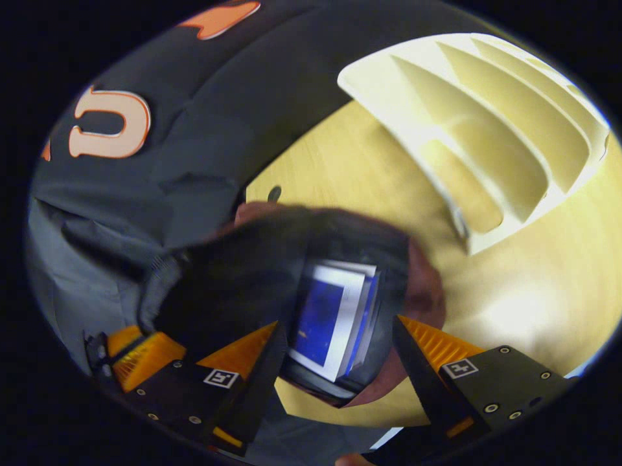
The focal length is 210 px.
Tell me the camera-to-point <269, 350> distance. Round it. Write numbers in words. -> four inches
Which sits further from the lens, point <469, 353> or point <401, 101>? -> point <401, 101>
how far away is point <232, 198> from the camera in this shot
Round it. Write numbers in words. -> twenty-three inches
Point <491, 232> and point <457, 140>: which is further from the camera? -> point <457, 140>
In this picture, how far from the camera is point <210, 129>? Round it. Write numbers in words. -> fifteen inches
